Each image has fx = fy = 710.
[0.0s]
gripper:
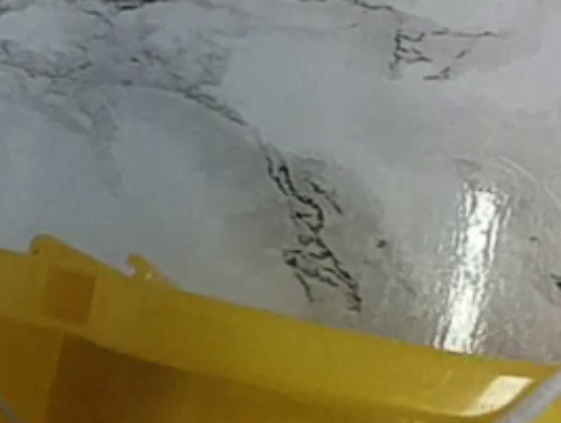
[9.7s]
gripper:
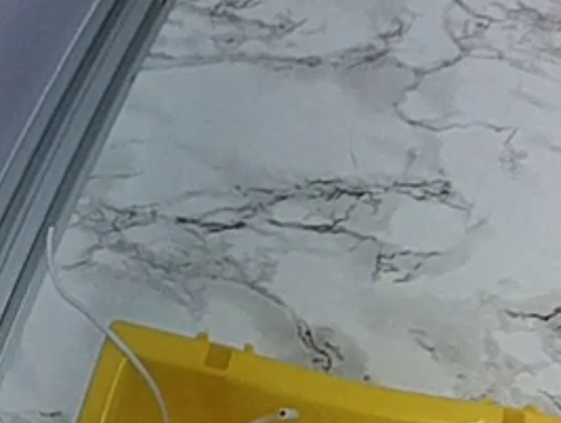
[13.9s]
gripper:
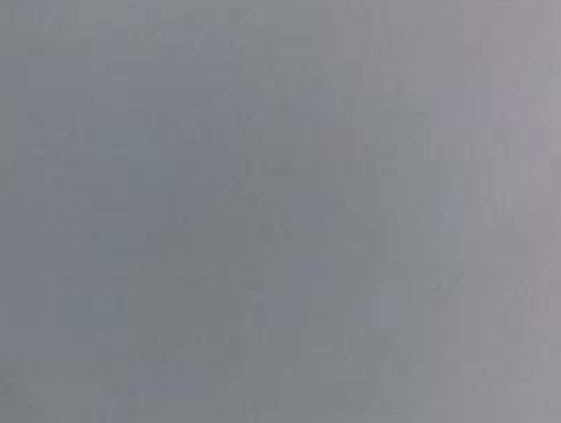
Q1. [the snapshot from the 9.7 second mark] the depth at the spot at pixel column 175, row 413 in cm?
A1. In camera coordinates, the spot at pixel column 175, row 413 has a depth of 22.5 cm.

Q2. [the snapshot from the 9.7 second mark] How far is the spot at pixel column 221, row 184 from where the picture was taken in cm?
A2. The spot at pixel column 221, row 184 sits 32.4 cm from the camera.

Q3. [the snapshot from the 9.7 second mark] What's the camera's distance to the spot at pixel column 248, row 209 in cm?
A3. Looking through the camera, the spot at pixel column 248, row 209 is about 31.7 cm away.

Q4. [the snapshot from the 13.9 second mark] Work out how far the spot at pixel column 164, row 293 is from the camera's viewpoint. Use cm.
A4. The range from the camera to the spot at pixel column 164, row 293 is 64.1 cm.

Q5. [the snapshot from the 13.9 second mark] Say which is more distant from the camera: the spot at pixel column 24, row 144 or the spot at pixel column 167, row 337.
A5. Between the spot at pixel column 24, row 144 and the spot at pixel column 167, row 337, the object deeper in the scene is the spot at pixel column 167, row 337.

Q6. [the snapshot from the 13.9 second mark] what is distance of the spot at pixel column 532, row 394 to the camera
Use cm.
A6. The spot at pixel column 532, row 394 appears at a camera distance of 87.1 cm.

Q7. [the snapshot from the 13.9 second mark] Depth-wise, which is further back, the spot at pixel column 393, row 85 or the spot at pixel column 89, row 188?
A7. Between the spot at pixel column 393, row 85 and the spot at pixel column 89, row 188, the more distant from the lens is the spot at pixel column 393, row 85.

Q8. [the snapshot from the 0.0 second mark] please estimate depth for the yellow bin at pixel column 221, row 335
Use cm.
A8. The yellow bin at pixel column 221, row 335 lies at roughly 9.1 cm from the camera.

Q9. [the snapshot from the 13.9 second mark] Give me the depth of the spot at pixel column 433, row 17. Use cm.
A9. The distance from the camera to the spot at pixel column 433, row 17 is 69.0 cm.

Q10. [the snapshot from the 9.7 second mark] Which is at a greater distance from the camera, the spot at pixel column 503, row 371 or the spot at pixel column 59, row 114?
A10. Comparing how far the spot at pixel column 503, row 371 and the spot at pixel column 59, row 114 are from the camera, the farther is the spot at pixel column 59, row 114.

